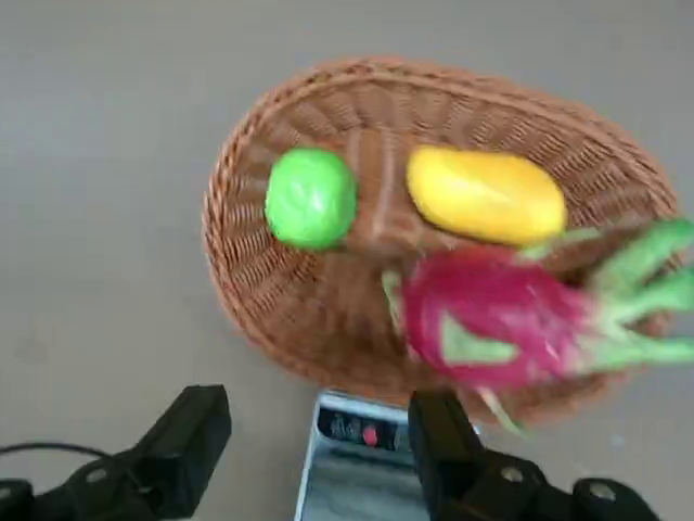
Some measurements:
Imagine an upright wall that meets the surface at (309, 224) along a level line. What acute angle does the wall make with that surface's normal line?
About 18 deg

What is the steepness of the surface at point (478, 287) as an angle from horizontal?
About 43 deg

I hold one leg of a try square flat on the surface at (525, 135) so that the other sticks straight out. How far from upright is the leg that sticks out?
About 62 deg

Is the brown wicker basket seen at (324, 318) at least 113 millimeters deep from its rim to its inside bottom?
No

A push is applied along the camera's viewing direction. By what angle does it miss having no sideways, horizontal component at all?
About 8 deg

